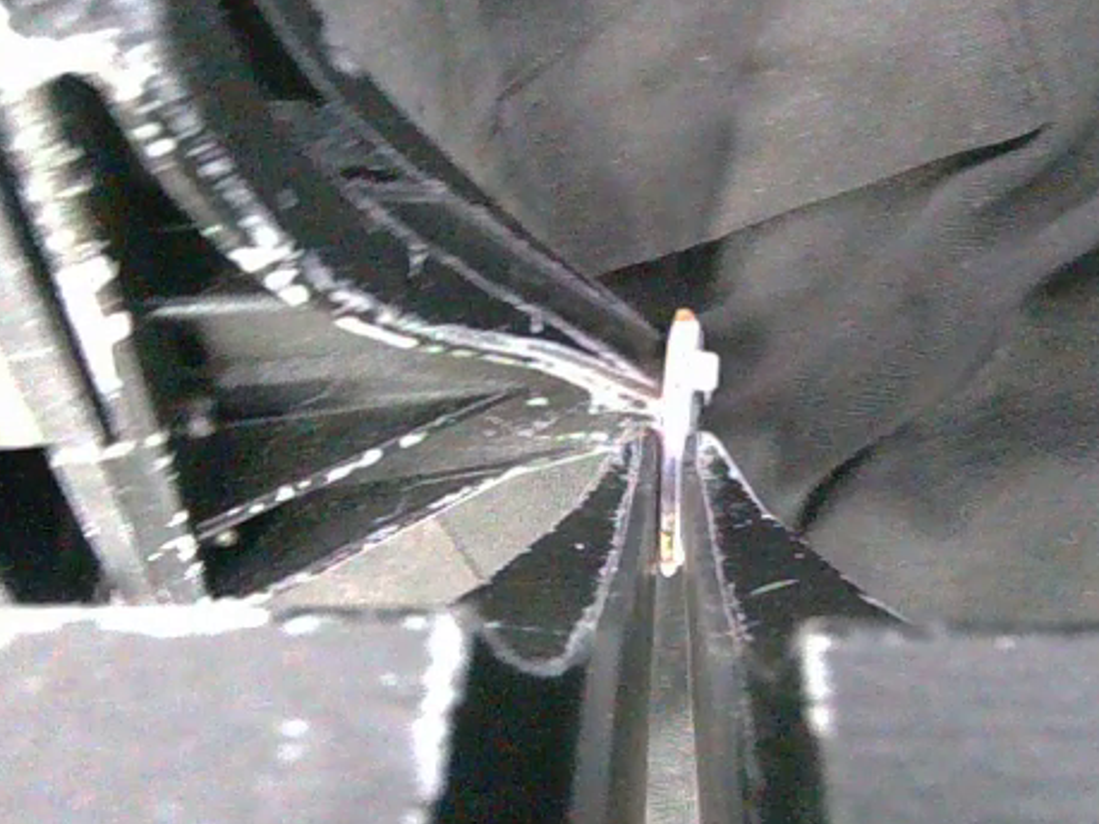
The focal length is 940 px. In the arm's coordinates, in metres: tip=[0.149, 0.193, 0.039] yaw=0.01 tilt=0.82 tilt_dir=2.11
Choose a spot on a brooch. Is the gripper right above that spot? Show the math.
Brooch: at (685, 367)
Spot straight below the gripper: (710, 429)
Offset right in the picture ≈ 0.001 m
Offset up in the picture ≈ 0.013 m
Picture right, in the arm's axes = (cos(yaw), sin(yaw)) = (cos(0.01), sin(0.01)) = (1.000, 0.010)
Picture up, in the arm's axes = (-sin(yaw), cos(yaw)) = (-0.010, 1.000)
Move = offset right × picture right + offset up × picture up = 0.001 × (1.000, 0.010) + 0.013 × (-0.010, 1.000) = (0.001, 0.013) m
Target = tip + move = (0.149, 0.193) + (0.001, 0.013) = (0.150, 0.206) m
Length of the move = √(0.001² + 0.013²) = 0.013 m
Lined up (within 0.02 m)? 0.013 < 0.02, so yes
